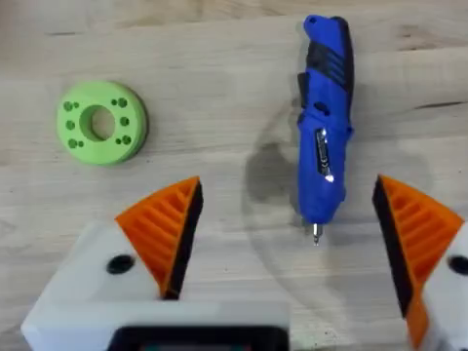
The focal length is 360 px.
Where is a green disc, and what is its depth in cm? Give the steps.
Location: (93, 96)
Edges: (57, 122), (145, 122)
Apparent span = 145 − 57 = 88 px
Physical span ≈ 9.1 cm
Depth = focal length × physical span / apparent span = 360 × 9.1 / 88 = 37.2 cm
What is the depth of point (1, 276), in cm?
41.1
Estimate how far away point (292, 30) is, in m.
0.372
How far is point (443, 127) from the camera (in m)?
0.377
